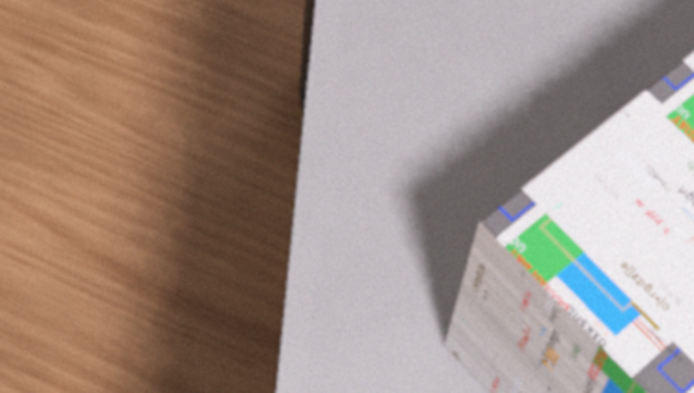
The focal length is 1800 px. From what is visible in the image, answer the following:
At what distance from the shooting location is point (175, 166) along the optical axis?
87.1cm

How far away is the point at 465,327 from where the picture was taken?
461mm

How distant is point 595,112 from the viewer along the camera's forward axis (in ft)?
1.70

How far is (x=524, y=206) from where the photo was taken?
0.41 metres
